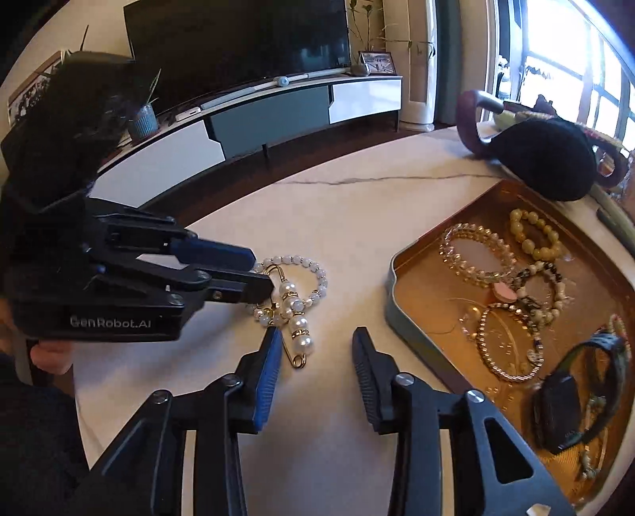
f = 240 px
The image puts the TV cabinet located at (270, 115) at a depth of 0.90 meters.
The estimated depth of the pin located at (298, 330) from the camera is 0.14 meters.
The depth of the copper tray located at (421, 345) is 0.11 meters.
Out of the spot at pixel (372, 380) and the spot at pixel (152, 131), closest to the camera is the spot at pixel (372, 380).
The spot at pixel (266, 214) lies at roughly 0.22 meters from the camera.
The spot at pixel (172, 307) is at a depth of 0.08 meters.
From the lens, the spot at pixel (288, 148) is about 1.20 meters away.
